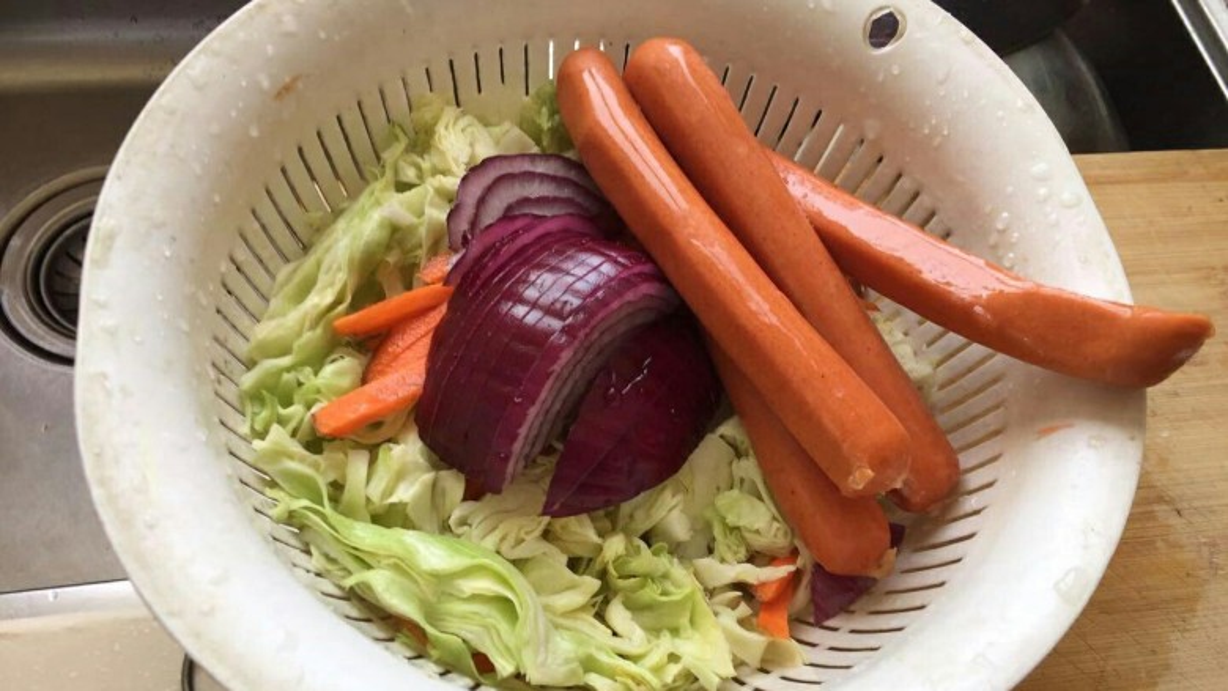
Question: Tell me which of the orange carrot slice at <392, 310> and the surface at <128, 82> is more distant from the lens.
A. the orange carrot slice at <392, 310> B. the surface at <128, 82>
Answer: B

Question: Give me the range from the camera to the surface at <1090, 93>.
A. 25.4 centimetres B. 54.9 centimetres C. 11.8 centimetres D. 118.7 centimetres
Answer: B

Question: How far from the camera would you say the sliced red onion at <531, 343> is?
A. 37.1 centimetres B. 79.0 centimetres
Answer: A

